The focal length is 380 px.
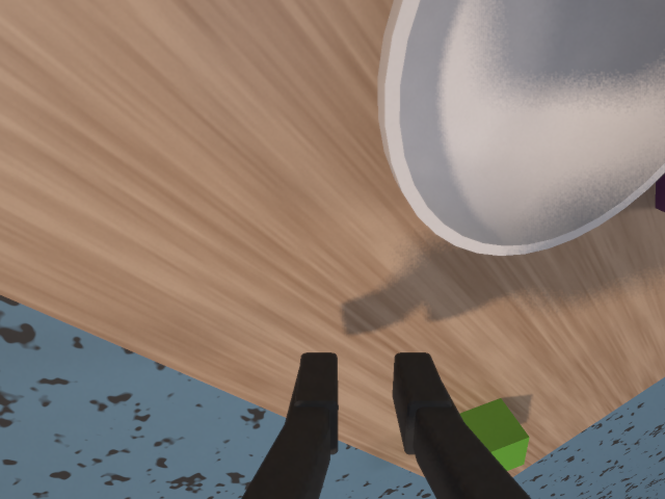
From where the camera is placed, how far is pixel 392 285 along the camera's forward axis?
0.451ft

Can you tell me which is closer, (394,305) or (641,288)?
(394,305)

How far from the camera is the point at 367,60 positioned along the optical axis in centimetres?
9.5

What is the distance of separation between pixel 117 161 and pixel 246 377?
89mm

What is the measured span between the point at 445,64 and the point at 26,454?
188 mm

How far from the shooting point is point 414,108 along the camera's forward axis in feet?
0.320

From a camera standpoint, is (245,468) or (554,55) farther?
(245,468)

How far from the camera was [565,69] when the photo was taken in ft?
0.347

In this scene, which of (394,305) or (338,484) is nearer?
(394,305)

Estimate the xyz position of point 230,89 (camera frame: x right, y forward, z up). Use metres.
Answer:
(-0.025, 0.091, 0.038)

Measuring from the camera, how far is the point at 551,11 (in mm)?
96

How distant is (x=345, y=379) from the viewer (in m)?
0.159

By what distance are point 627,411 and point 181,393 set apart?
0.280 m

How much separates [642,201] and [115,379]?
20.6 cm

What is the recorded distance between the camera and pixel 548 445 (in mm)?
247

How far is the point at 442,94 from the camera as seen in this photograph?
3.95 inches

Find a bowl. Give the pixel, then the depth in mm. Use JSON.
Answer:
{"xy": [522, 115], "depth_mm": 110}

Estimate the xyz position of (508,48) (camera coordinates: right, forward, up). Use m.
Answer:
(0.046, 0.098, 0.052)
